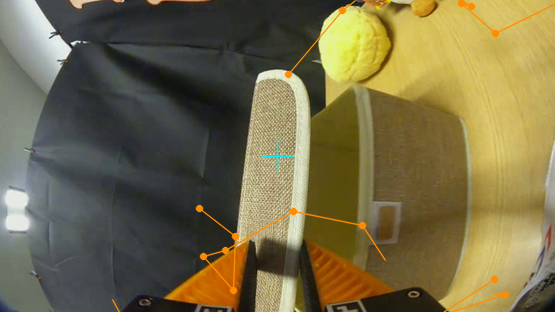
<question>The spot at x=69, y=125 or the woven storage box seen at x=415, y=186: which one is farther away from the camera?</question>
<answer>The spot at x=69, y=125.</answer>
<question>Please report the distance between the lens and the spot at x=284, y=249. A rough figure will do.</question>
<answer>13 cm.</answer>
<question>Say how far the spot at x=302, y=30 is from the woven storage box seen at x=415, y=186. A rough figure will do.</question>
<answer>85 cm.</answer>
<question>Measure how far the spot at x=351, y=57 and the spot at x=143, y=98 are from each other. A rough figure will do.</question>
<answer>91 cm.</answer>
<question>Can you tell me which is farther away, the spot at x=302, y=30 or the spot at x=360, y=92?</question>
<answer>The spot at x=302, y=30.</answer>
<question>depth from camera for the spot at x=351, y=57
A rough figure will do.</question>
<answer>38 cm.</answer>
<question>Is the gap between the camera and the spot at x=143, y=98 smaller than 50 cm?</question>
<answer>No.</answer>
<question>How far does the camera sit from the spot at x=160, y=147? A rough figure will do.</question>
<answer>90 cm.</answer>
